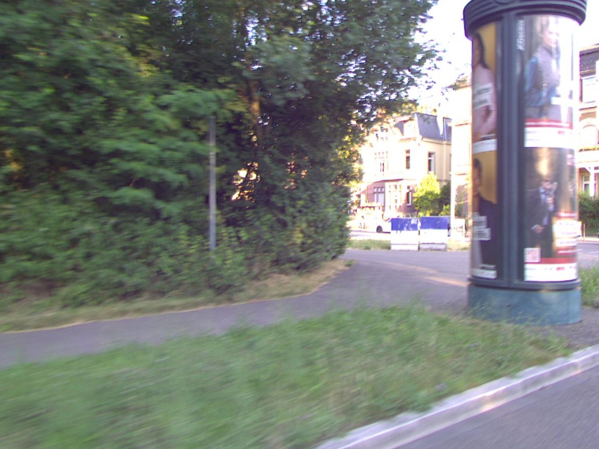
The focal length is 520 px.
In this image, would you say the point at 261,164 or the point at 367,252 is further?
the point at 367,252

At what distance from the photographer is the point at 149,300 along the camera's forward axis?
802cm

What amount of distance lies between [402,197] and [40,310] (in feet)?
174

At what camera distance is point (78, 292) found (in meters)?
7.57

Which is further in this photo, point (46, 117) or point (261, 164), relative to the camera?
point (261, 164)

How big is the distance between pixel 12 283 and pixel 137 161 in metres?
2.33

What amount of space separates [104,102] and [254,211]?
3657mm

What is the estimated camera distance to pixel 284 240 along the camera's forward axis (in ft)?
33.8

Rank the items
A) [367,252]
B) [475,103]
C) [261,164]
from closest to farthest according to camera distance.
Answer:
[475,103] → [261,164] → [367,252]

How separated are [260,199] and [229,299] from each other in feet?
9.71

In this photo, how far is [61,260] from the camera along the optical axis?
764 centimetres

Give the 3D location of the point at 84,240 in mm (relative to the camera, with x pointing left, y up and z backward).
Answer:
(3150, -216, -7808)

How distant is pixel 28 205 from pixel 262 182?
16.0ft

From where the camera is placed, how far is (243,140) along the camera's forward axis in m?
14.0

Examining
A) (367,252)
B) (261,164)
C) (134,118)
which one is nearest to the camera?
(134,118)

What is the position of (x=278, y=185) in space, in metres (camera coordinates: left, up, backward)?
(0.40, 0.75, -10.35)

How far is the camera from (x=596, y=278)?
9.95 m

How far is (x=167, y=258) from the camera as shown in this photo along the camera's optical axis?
838 centimetres

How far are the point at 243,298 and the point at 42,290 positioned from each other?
298 cm

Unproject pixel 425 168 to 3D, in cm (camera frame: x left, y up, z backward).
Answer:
(-1454, 624, -5984)

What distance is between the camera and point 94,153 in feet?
27.6

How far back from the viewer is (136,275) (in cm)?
793

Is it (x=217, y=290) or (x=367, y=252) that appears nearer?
(x=217, y=290)
